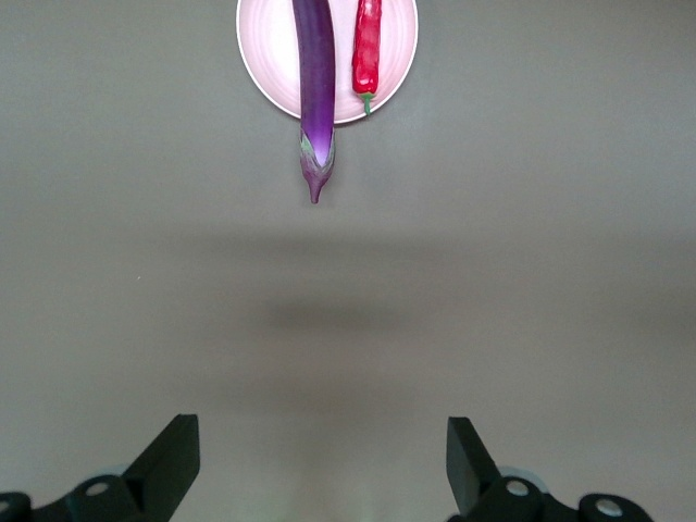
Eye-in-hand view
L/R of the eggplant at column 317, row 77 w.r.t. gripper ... left
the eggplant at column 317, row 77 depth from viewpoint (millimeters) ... 443
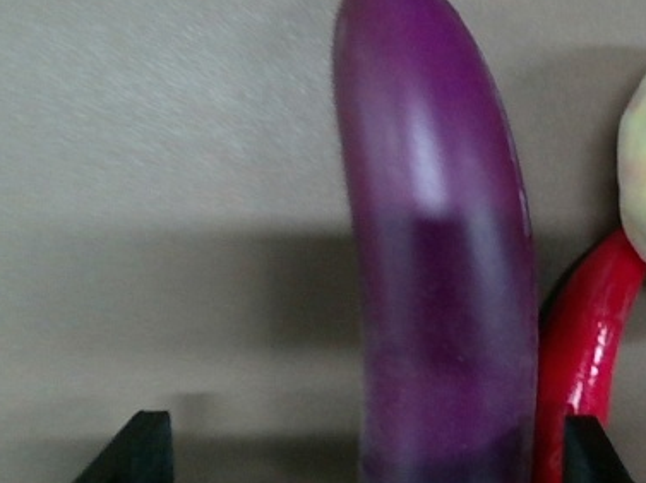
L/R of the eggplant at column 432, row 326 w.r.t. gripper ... right
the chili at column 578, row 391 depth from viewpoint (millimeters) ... 158
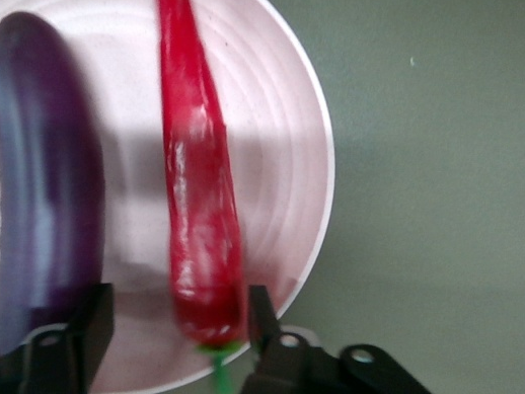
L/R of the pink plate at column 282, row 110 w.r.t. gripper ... right
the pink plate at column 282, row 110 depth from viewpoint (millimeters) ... 175
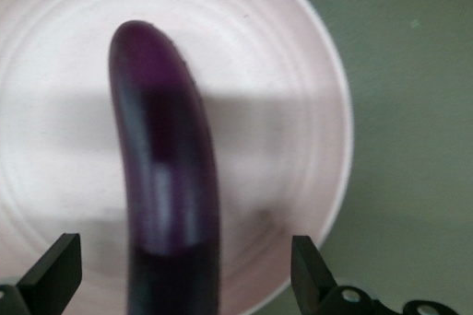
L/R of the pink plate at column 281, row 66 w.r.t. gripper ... right
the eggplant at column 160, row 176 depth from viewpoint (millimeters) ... 146
